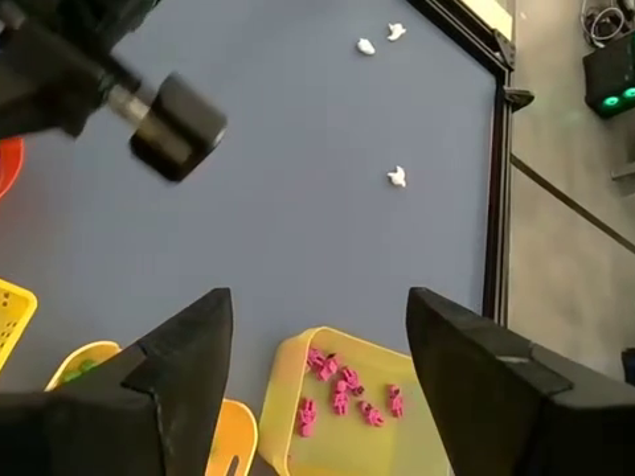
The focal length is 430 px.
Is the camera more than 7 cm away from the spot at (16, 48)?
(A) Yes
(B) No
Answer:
A
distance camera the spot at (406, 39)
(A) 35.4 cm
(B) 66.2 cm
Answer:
B
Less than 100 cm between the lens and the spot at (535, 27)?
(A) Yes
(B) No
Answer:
B
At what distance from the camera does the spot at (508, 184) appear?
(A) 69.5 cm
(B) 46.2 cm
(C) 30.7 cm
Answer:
A
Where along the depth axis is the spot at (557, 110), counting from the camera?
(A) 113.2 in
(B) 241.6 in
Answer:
A
